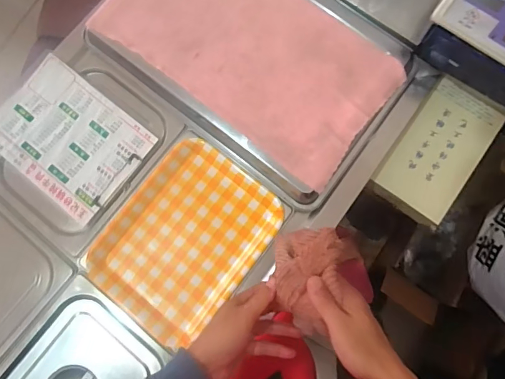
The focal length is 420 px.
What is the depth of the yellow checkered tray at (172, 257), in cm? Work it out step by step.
Edges: (243, 171), (125, 312)
Actual size ~ 34.1 cm
Size in the image = sqrt((243 - 125)**2 + (312 - 171)**2) = 184 px
Depth = focal length * actual size / size in the image = 420 * 34.1 / 184 = 77.8 cm
